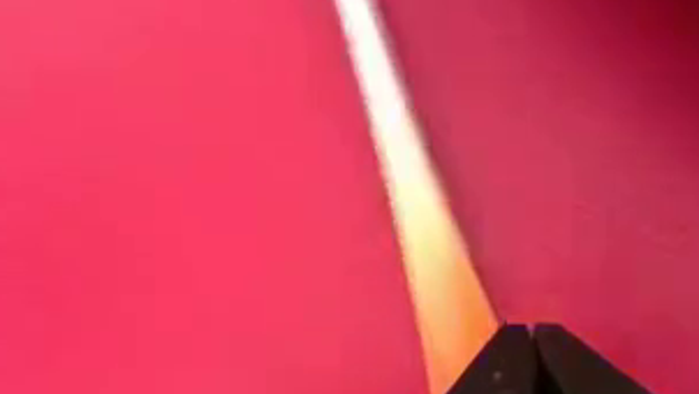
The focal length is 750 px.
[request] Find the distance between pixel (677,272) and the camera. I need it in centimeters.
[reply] 11.8 cm
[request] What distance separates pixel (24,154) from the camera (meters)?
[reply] 0.154 m
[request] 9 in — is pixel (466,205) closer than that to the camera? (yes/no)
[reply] yes
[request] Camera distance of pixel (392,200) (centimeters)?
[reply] 13.0 cm
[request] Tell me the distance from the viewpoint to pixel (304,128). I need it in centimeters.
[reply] 14.1 cm
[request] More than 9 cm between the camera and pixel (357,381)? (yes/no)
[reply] yes
